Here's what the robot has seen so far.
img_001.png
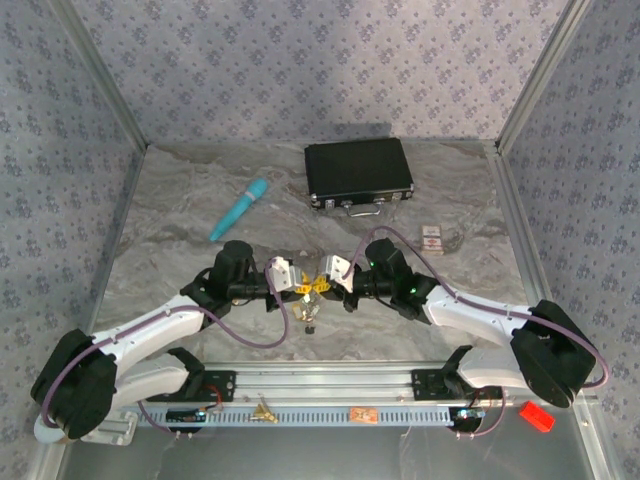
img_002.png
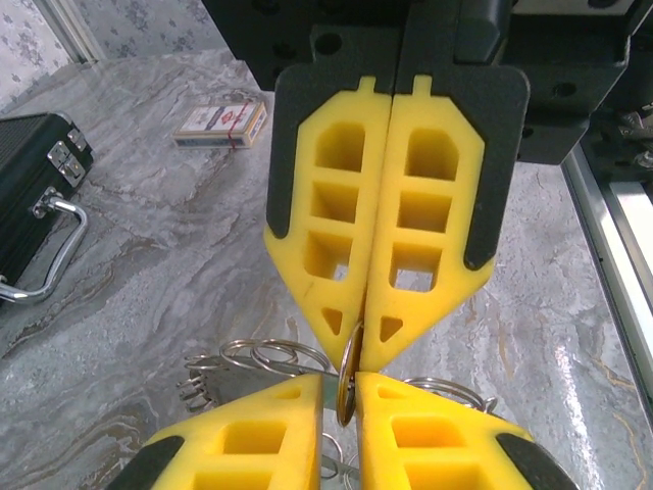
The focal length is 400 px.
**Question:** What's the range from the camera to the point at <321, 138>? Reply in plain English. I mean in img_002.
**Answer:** Close to 3.5 inches.

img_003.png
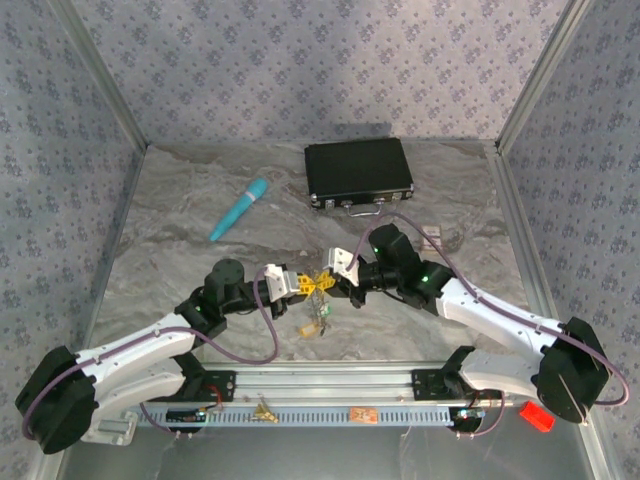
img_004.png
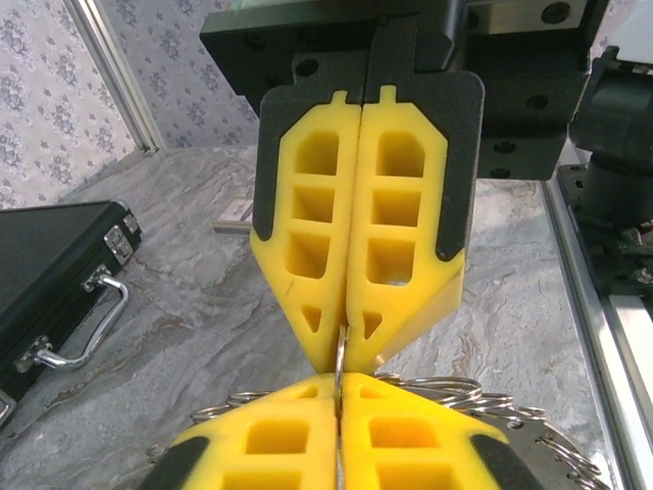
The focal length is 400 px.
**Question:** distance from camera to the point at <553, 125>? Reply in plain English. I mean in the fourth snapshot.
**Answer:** I'd estimate 4.6 inches.

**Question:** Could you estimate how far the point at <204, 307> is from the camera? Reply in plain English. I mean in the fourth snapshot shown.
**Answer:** Close to 15.5 inches.

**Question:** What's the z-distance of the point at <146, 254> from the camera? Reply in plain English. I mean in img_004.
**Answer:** The camera is 19.1 inches from the point at <146, 254>.

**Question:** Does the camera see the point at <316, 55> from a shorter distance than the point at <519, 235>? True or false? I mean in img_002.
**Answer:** True.

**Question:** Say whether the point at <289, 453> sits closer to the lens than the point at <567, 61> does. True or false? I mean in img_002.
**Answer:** True.

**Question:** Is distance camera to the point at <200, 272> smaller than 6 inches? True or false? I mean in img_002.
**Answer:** False.

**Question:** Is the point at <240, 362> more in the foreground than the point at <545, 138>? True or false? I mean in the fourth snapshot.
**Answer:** False.

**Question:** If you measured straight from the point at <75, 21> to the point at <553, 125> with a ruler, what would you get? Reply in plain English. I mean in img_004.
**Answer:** roughly 33.6 inches

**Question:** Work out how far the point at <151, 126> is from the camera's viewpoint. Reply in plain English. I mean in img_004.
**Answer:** 32.7 inches or so.

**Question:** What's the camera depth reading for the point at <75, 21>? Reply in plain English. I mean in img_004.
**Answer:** Estimated at 27.3 inches.

